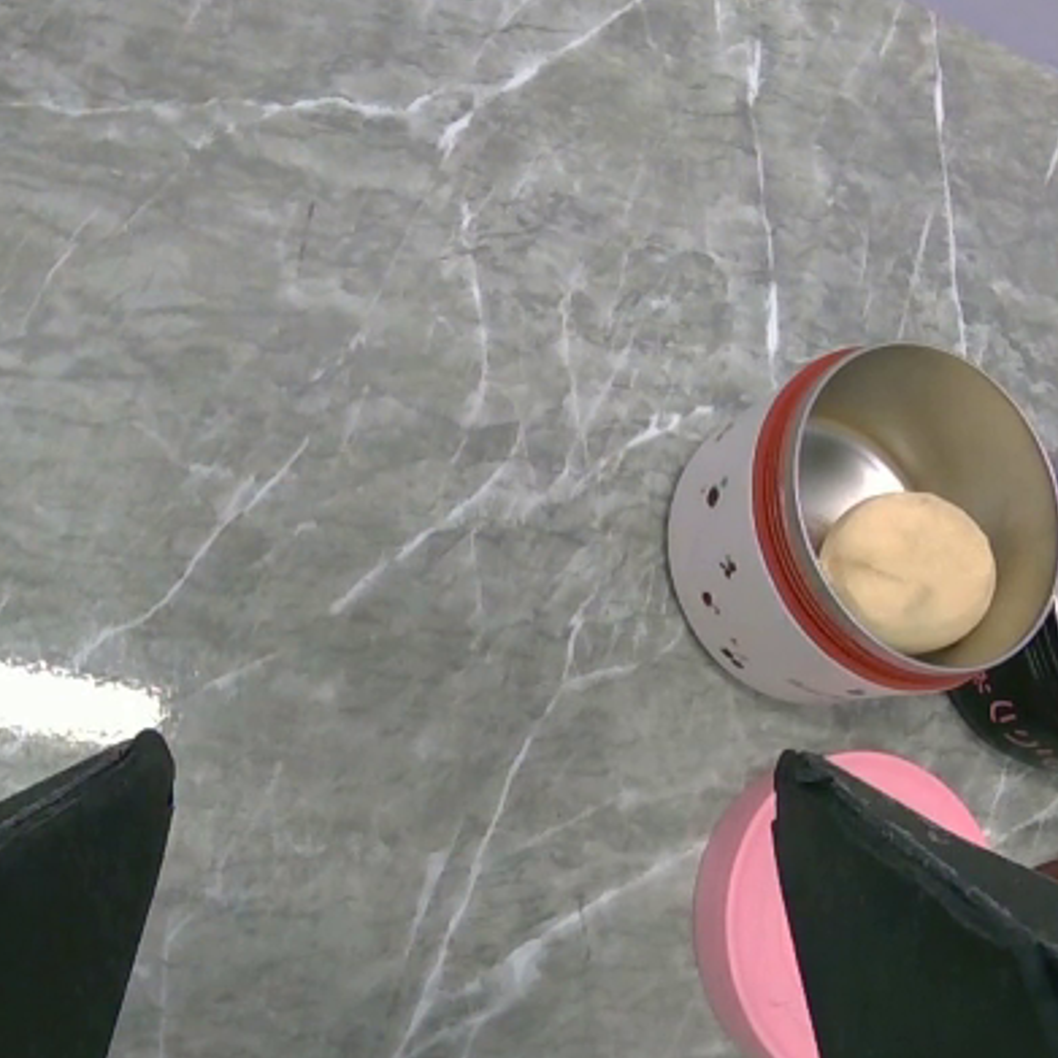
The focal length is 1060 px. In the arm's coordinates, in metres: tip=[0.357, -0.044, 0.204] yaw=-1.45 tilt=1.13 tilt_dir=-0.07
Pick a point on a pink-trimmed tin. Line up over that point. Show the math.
Pink-trimmed tin: at (897, 418)
Going straight down, the gripper lands at: (259, 819)
Gap right in the image ≈ 0.205 m
Gap up in the image ≈ 0.145 m
Image right, in the arm's axes = (cos(yaw), sin(yaw)) = (cos(-1.45), sin(-1.45)) = (0.121, -0.993)
Image up, in the arm's axes = (-sin(yaw), cos(yaw)) = (0.993, 0.121)
Move = gap right × image right + gap up × image up = 0.205 × (0.121, -0.993) + 0.145 × (0.993, 0.121) = (0.169, -0.186) m
Target = tip + move = (0.357, -0.044) + (0.169, -0.186) = (0.526, -0.230) m
Distance to move = √(0.169² + (-0.186)²) = 0.251 m
Lined up already (within 0.02 m)? 0.251 ≥ 0.02, so no
